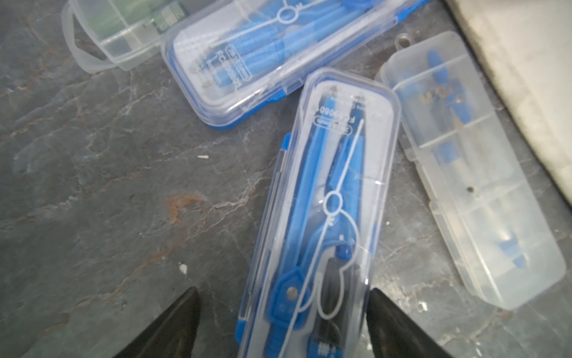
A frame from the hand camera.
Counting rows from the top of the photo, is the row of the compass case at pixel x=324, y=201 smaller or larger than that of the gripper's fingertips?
Smaller.
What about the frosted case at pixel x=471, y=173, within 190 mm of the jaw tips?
Yes.
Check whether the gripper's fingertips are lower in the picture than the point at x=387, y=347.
No.
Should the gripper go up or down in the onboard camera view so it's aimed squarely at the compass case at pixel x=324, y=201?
Up.
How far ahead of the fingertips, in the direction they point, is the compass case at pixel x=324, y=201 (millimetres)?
12 mm.
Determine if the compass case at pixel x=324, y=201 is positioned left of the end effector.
No.
